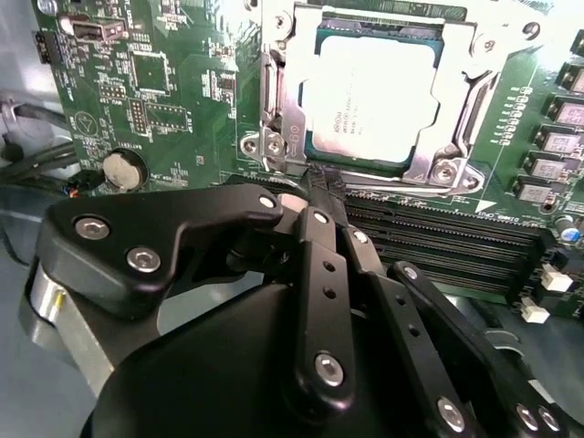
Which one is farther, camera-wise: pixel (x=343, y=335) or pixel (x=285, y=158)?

Pixel (x=285, y=158) lies farther out.

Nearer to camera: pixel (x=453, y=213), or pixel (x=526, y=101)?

Pixel (x=526, y=101) sits closer.

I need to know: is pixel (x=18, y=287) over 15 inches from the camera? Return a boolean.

False

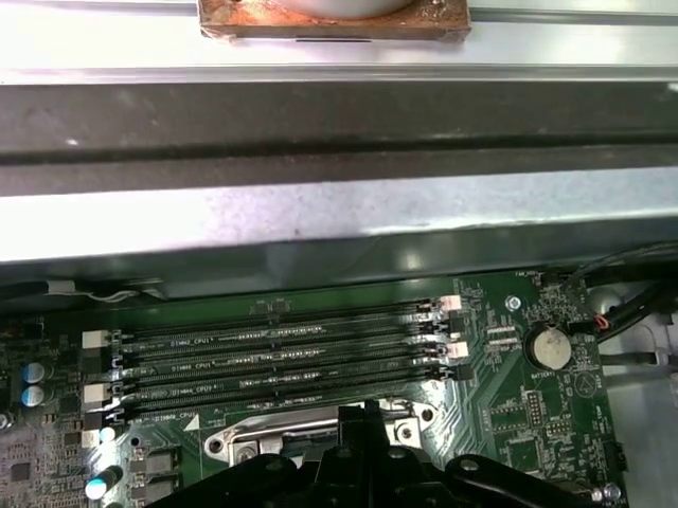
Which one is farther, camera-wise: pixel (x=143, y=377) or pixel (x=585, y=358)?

Pixel (x=585, y=358) lies farther out.

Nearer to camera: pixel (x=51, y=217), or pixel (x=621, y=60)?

Pixel (x=51, y=217) sits closer.

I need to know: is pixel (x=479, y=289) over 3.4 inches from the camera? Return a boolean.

True

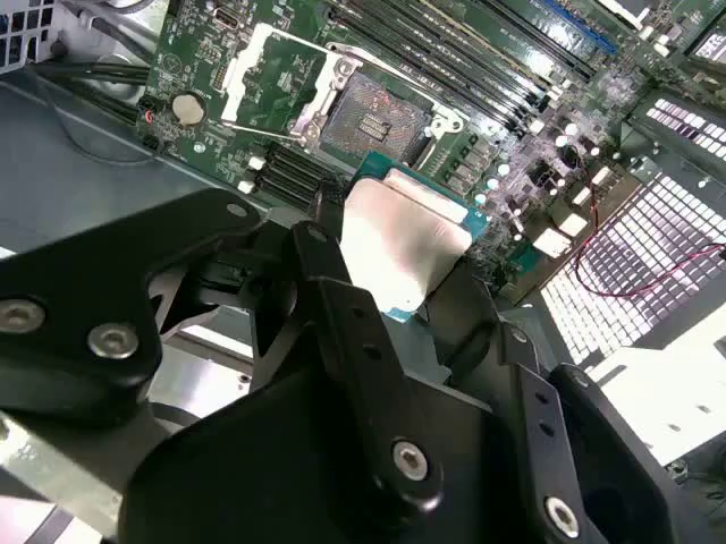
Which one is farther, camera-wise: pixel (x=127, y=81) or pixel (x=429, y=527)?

Pixel (x=127, y=81) lies farther out.

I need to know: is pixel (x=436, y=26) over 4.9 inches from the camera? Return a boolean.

True

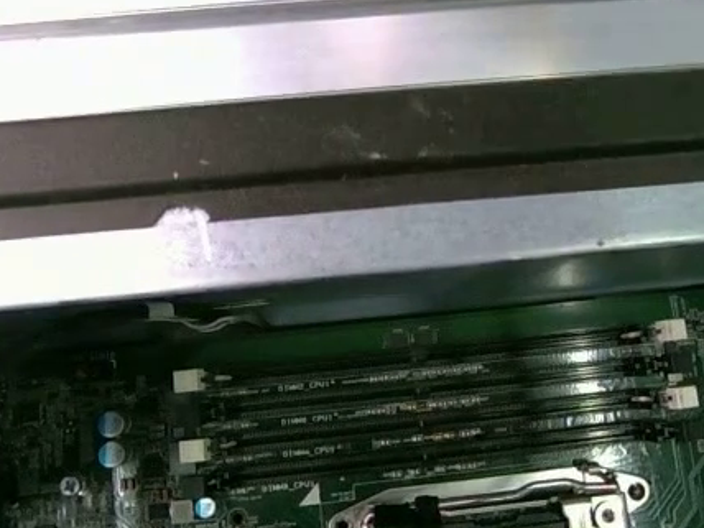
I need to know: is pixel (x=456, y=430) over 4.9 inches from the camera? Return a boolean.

True

